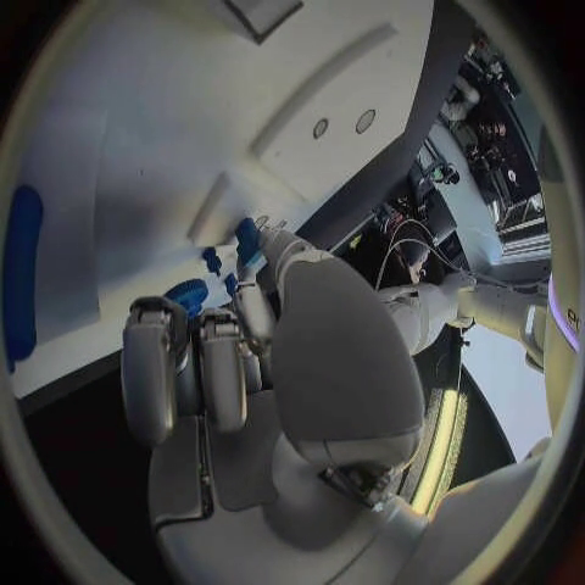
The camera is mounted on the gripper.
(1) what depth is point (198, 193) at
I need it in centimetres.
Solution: ~8.1 centimetres.
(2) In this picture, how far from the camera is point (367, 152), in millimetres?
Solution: ~150 millimetres.
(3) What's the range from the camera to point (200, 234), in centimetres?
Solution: ~10.4 centimetres.
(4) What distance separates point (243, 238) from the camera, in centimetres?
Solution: ~12.3 centimetres.
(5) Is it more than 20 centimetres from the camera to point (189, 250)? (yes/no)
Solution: No.
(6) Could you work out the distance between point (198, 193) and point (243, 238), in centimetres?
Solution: ~4.7 centimetres.
